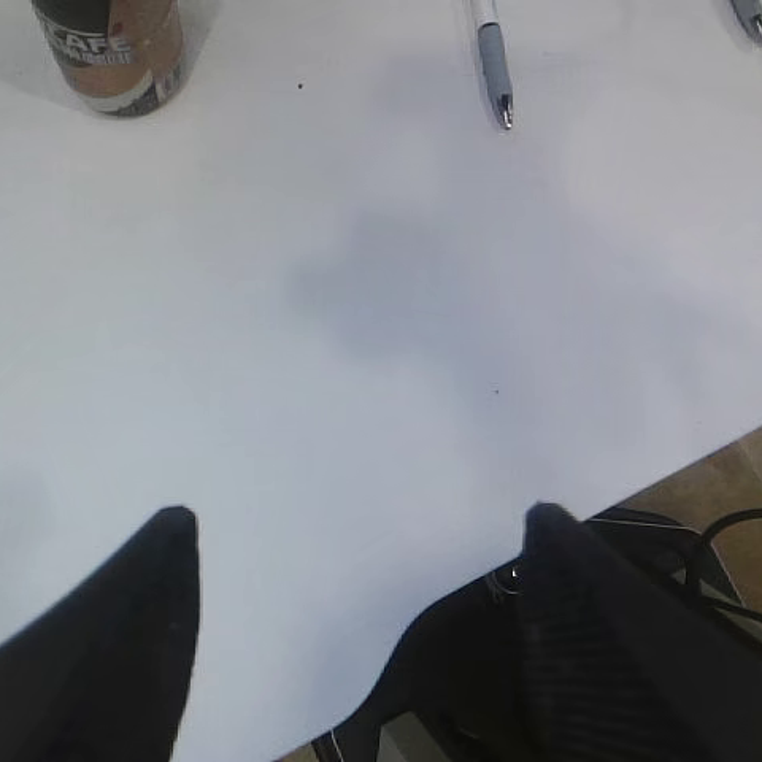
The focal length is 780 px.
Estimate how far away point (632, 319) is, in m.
0.381
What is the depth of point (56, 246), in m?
0.359
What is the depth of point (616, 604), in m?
0.088
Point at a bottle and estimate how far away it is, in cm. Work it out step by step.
Location: (118, 48)
Endpoints: (56, 57), (180, 57)
Size in the image = 180 - 56 = 124 px
Physical size ≈ 5.3 cm
Distance = focal length · physical size / size in the image = 780 · 5.3 / 124 = 33.3 cm
